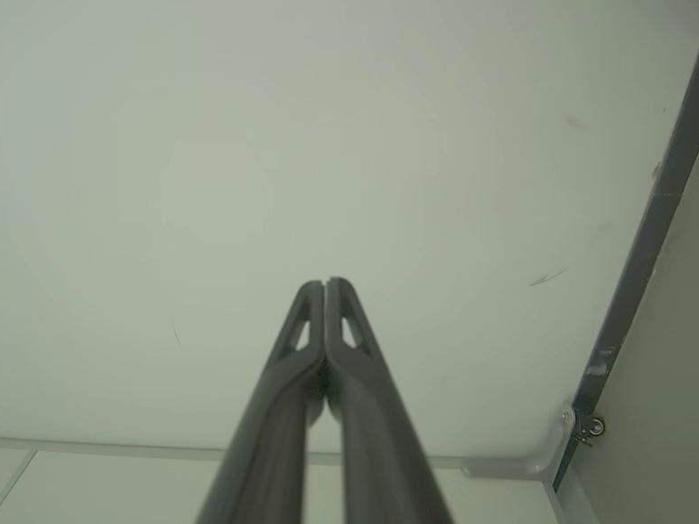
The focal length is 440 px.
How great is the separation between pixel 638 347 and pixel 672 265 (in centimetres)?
16.4

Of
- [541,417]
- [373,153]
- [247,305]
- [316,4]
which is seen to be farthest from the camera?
[541,417]

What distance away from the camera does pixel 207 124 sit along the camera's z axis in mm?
688

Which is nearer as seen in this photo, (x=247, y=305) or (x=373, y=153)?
(x=373, y=153)

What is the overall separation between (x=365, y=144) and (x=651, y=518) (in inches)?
31.70

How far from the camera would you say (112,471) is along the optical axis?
0.945 meters

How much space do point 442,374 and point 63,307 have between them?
2.576 ft

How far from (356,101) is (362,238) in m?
0.220

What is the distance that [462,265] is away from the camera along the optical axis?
2.692ft

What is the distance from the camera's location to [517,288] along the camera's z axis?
2.774 ft

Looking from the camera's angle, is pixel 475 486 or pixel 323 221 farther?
pixel 475 486

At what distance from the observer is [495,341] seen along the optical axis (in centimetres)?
89.8

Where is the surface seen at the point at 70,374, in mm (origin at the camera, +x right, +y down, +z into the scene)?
(-615, 245, 896)

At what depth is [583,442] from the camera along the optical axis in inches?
37.16

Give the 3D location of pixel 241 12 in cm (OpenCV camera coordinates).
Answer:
(-14.8, -33.6, 62.4)

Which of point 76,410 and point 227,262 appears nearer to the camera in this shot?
point 227,262

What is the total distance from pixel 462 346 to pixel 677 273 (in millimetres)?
365

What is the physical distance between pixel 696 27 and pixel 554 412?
0.726 metres

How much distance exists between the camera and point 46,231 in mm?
747

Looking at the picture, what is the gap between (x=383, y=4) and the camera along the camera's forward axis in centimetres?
63.5

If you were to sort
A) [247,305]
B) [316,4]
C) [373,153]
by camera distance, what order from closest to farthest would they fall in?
[316,4]
[373,153]
[247,305]

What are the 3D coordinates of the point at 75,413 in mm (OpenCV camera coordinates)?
(-643, 352, 947)

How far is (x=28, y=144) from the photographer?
680 mm
